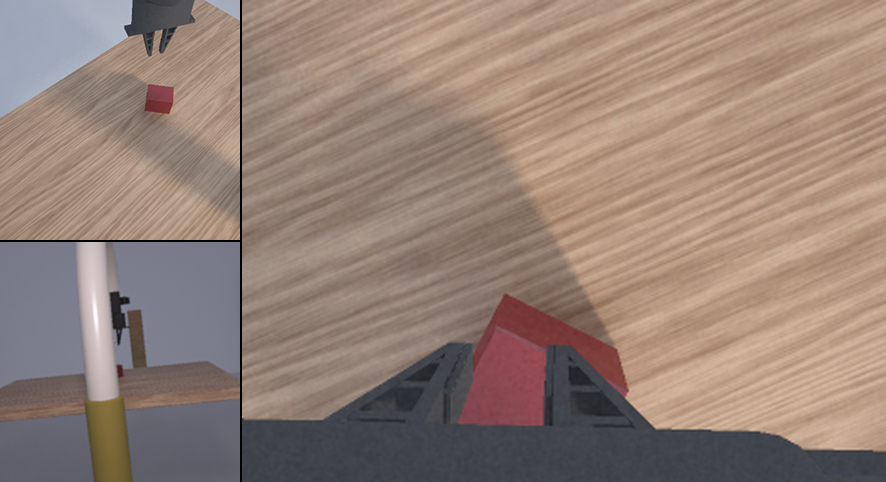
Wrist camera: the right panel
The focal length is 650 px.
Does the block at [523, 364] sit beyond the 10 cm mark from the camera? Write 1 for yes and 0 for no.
1

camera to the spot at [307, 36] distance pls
approximately 23.3 cm

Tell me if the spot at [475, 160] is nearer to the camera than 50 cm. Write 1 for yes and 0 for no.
1

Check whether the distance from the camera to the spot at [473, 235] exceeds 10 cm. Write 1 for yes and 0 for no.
1

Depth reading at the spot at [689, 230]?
approximately 24.8 cm

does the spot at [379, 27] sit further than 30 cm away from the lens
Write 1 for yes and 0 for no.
0

